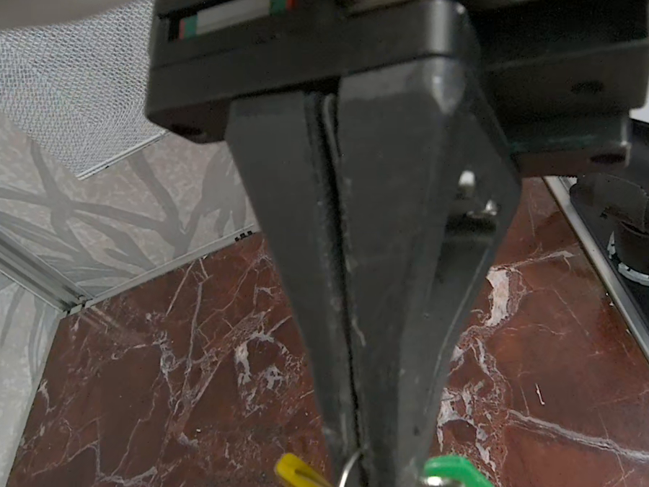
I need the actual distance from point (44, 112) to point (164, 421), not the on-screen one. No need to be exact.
about 0.33 metres
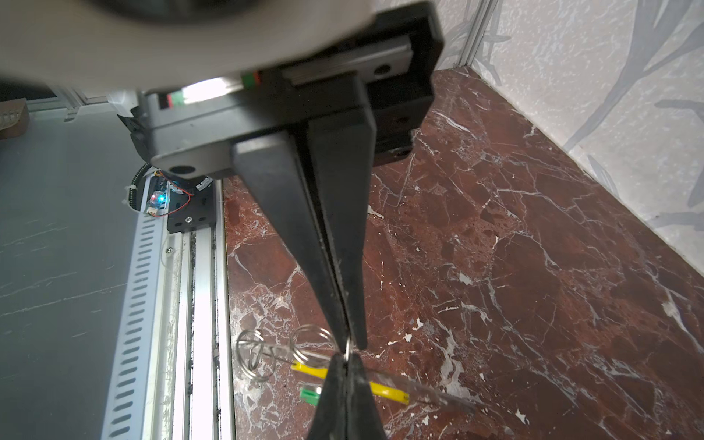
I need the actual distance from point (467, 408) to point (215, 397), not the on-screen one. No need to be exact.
about 0.29 metres
